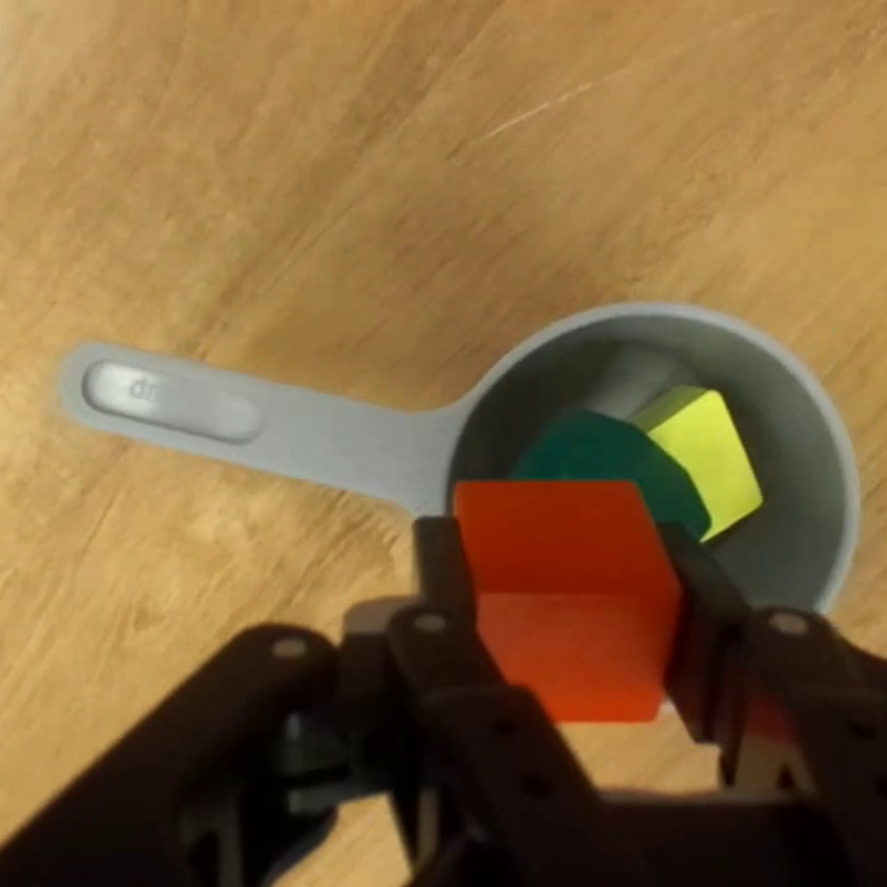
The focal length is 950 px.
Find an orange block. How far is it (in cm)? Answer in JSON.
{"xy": [576, 597], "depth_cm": 14.4}
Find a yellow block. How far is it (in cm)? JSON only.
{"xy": [714, 457], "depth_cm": 21.6}
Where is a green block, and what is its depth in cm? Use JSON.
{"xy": [604, 449], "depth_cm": 20.4}
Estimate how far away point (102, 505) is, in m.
0.266
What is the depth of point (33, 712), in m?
0.275
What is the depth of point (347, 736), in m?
0.118
